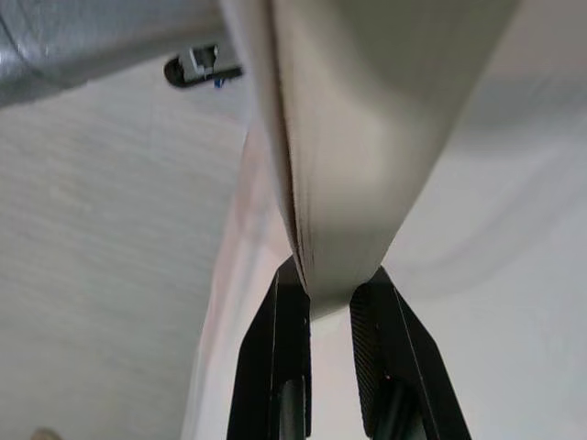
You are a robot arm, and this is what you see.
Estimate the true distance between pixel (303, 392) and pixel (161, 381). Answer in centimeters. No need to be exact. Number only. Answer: 94
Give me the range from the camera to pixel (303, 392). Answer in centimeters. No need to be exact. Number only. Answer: 7
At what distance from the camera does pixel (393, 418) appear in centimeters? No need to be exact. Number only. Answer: 7
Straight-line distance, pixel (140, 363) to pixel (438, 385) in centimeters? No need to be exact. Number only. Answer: 96
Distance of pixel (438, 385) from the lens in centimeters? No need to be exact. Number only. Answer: 7
